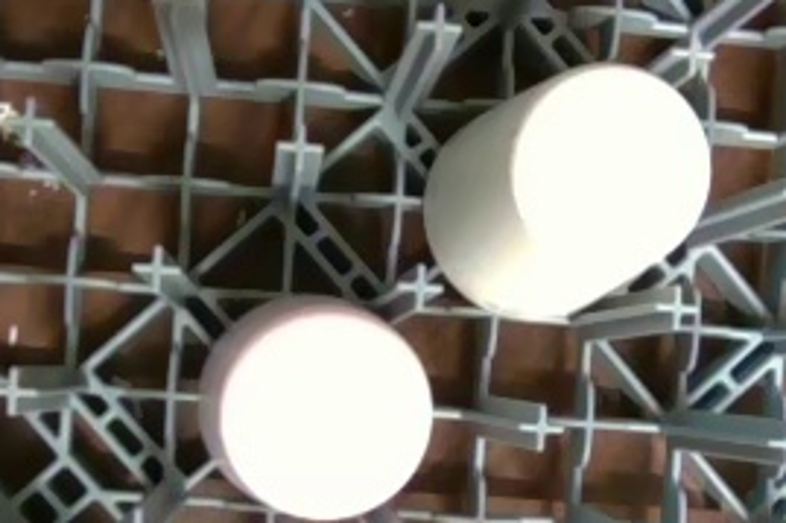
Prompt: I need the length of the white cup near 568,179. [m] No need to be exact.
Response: 0.09 m

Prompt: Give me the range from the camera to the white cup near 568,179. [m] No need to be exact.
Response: 0.26 m

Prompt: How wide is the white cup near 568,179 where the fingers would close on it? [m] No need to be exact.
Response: 0.06 m

